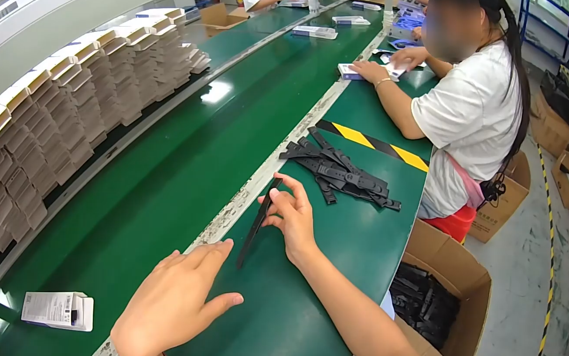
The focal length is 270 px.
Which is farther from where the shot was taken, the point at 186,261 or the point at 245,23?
the point at 245,23

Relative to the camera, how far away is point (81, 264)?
1.426 ft

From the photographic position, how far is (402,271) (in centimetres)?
96.5

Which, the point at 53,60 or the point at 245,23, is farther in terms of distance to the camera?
the point at 245,23

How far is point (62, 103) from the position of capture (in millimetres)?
511

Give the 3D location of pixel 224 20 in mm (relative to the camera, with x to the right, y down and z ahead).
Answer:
(-620, -1833, 2659)

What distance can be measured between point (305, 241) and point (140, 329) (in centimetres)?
26.0

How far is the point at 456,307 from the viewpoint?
0.81 metres

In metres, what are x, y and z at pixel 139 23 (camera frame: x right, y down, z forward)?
(-0.422, -0.489, 0.637)

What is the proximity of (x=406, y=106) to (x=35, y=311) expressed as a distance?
3.167ft

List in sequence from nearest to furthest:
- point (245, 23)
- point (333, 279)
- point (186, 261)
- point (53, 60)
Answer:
1. point (186, 261)
2. point (333, 279)
3. point (53, 60)
4. point (245, 23)

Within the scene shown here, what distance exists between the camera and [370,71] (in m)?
0.76

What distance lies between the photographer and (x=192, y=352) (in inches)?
12.95

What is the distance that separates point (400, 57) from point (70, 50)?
1.03 m

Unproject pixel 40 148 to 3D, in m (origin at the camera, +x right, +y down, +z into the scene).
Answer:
(-0.622, -0.087, 0.477)

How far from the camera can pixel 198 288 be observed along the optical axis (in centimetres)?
21.3

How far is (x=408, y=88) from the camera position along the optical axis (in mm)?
831

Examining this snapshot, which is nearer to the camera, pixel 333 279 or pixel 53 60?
pixel 333 279

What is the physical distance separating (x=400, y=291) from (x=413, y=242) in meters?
0.21

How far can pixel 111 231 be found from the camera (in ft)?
1.70

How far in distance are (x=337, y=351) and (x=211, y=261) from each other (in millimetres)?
249

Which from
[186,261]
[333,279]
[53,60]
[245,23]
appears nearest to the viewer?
[186,261]

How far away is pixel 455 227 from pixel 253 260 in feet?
2.85
